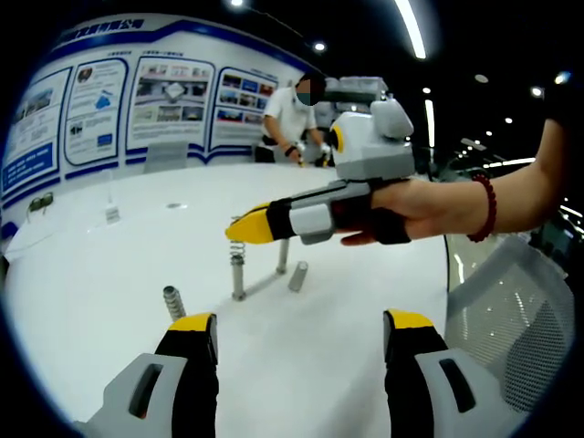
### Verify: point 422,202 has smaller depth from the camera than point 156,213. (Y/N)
Y

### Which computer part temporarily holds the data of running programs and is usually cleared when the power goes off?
RAM (main memory)

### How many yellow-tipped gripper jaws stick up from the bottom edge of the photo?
Two

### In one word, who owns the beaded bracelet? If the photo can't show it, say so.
Unknown

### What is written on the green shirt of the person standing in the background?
The shirt is white, not green

